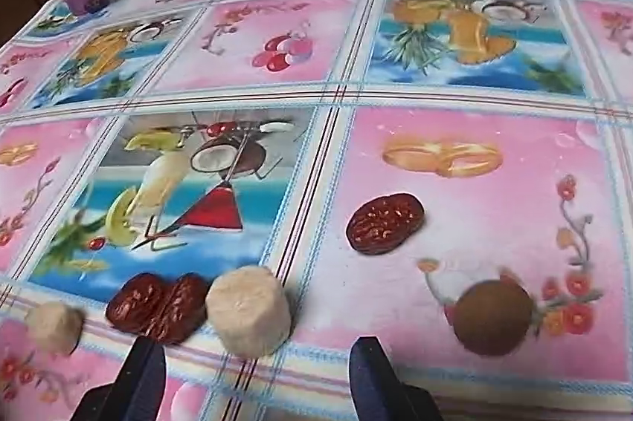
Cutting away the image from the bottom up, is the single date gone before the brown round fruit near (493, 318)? no
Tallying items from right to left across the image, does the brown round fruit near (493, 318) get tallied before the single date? yes
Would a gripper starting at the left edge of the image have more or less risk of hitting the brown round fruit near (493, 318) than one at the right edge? less
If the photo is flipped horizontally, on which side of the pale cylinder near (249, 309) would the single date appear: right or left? left
